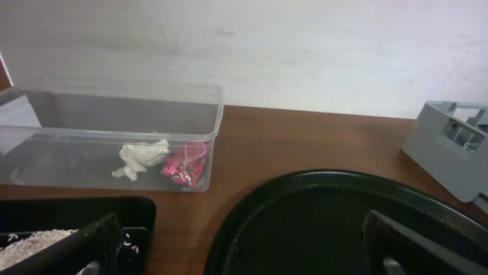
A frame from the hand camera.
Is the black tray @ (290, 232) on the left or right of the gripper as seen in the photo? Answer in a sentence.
To grasp the black tray @ (290, 232), the jaws have to slide right.
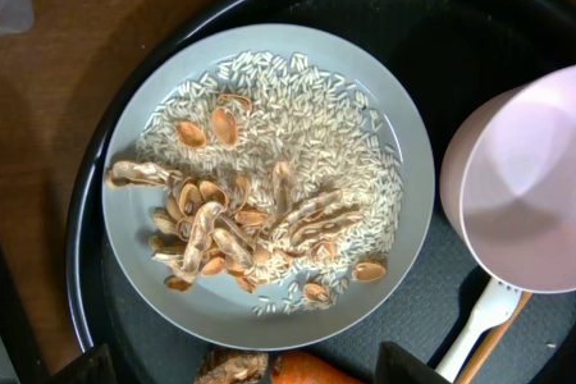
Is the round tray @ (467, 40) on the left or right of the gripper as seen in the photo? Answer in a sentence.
To grasp the round tray, the jaws have to slide right.
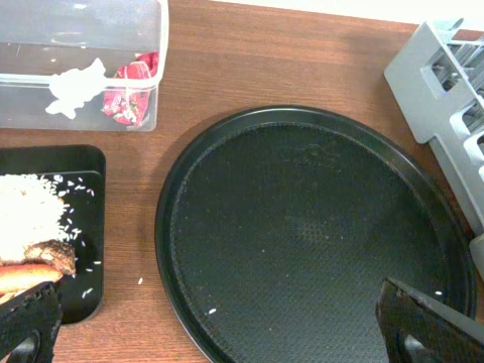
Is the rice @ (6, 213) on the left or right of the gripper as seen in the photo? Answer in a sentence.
To grasp the rice @ (6, 213), the jaws have to slide left.
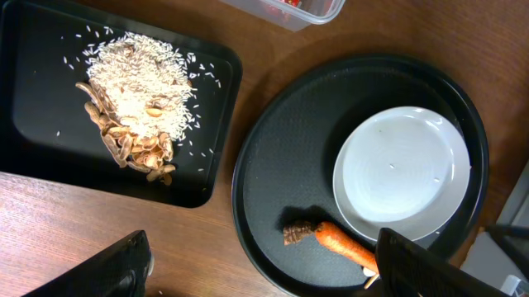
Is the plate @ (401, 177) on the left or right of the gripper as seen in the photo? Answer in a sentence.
To grasp the plate @ (401, 177), the jaws have to slide right.
